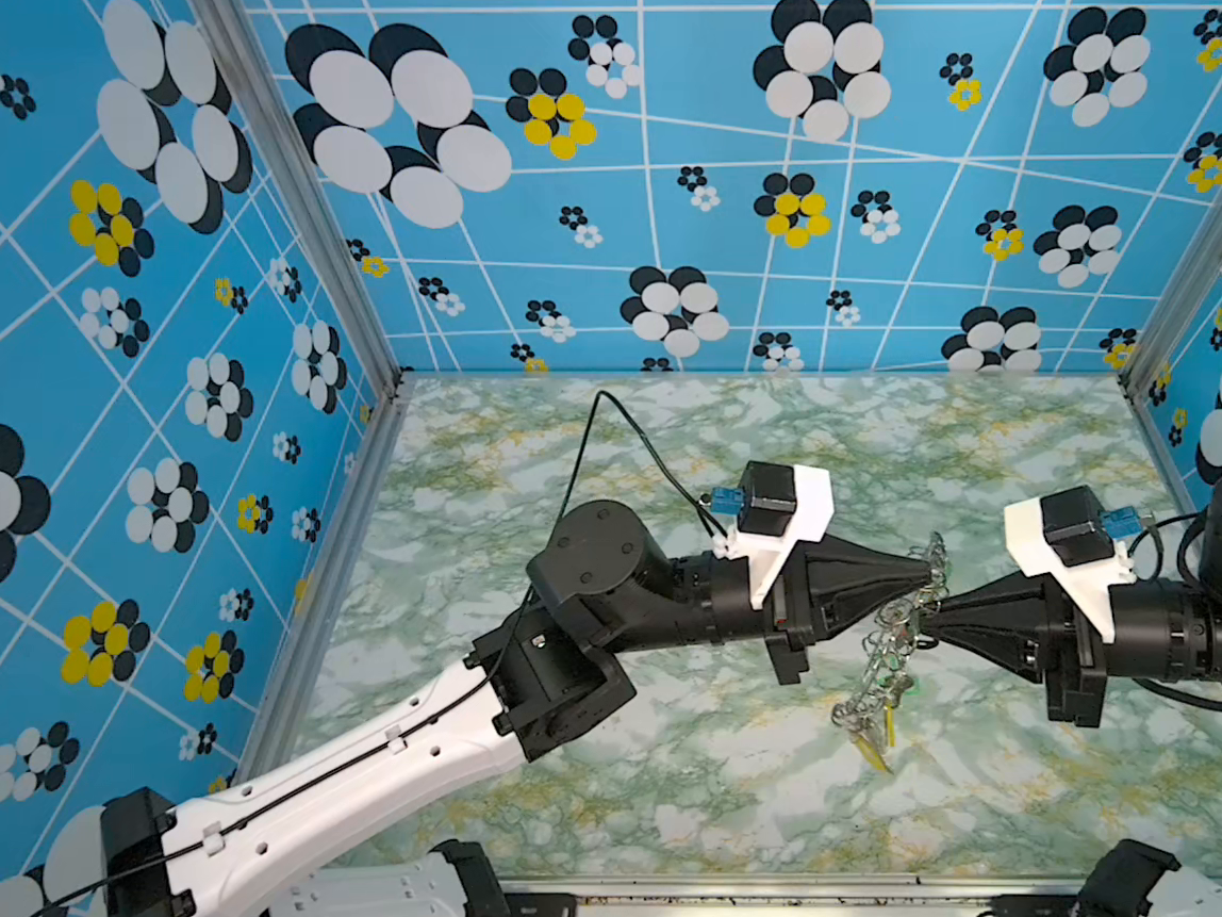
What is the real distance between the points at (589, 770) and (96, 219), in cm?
70.6
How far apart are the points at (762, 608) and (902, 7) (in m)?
0.718
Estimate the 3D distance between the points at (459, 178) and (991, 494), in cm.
82.4
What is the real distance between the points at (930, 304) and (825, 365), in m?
0.193
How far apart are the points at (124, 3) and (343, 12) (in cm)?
20.0
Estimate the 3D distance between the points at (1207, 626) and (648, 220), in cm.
83.0
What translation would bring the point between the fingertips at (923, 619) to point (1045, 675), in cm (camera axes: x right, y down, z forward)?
7.1, 3.1, -1.8
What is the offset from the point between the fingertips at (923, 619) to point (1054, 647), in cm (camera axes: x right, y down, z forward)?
6.3, 0.5, -4.9
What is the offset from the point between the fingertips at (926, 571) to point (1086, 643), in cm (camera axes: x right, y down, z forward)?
7.8, 3.4, -4.1
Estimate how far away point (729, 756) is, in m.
0.864
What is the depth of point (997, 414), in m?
1.176
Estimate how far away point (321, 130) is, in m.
0.952
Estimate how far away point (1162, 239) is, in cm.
106.9
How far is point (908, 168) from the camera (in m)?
0.998
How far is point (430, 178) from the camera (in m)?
1.000
